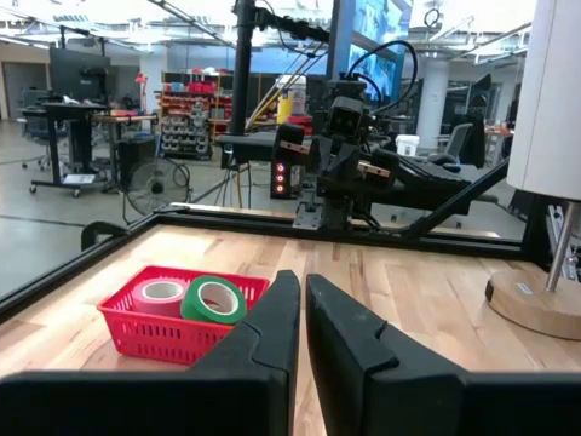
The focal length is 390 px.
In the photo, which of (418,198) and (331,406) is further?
(418,198)

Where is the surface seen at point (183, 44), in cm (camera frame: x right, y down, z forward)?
(-112.1, -181.2, 402.6)

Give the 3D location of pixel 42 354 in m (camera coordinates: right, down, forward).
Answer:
(-0.221, 0.122, 0.333)

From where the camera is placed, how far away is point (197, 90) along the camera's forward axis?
147.64 inches

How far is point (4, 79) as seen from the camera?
4259 mm

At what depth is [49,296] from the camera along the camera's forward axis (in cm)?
41.7

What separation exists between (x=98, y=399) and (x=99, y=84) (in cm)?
428.3

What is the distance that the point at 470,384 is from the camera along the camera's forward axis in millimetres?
36

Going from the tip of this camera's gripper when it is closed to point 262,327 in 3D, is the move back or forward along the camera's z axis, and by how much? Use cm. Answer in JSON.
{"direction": "back", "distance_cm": 3.7}

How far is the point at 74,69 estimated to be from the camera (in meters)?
3.549

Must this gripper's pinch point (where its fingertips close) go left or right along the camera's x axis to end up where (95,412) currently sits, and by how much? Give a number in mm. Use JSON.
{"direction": "left", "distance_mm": 21}

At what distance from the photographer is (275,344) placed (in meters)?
0.067

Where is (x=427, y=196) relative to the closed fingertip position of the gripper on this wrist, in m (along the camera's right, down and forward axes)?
(0.251, -0.059, 0.636)

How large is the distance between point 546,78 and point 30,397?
0.534 meters

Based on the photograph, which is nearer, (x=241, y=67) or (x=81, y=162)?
(x=241, y=67)

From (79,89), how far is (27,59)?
121.4 centimetres

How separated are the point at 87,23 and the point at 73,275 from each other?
443.6cm

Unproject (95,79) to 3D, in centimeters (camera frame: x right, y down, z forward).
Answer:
(-188.1, -133.4, 364.8)

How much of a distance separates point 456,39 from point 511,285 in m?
3.885

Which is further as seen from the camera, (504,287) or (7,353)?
(504,287)

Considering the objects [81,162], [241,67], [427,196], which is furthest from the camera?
[81,162]

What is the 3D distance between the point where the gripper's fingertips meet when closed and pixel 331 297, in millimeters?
21

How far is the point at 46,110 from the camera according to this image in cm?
319.3

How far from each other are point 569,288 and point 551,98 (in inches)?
8.34

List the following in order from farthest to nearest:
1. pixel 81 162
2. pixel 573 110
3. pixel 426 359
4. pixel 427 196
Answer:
pixel 81 162, pixel 427 196, pixel 573 110, pixel 426 359

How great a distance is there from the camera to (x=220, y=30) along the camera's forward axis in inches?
155.56

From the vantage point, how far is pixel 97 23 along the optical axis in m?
3.918
